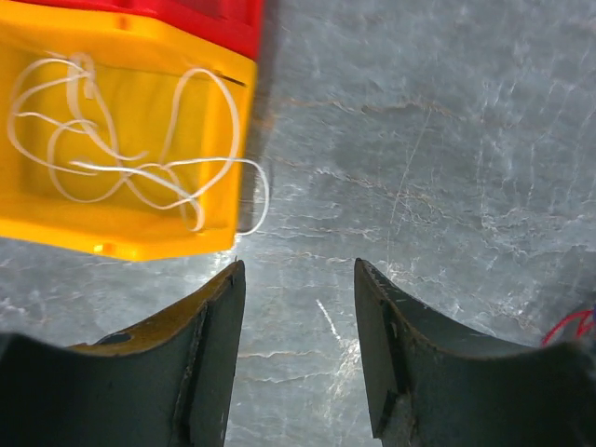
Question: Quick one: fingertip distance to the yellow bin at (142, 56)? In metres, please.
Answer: approximately 0.162 m

